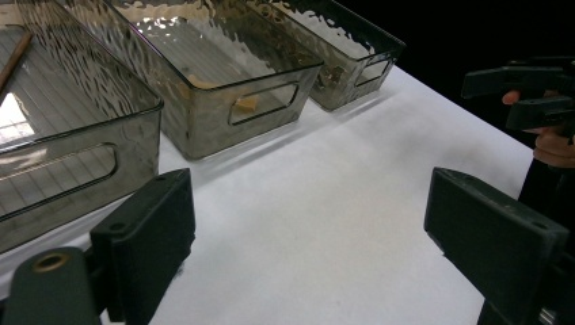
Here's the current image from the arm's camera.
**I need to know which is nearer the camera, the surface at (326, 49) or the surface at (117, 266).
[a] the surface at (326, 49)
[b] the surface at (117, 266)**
b

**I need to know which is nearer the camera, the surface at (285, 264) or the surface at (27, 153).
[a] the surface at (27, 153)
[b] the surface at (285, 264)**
a

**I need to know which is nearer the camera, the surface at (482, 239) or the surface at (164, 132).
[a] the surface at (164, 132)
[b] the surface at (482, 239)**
b

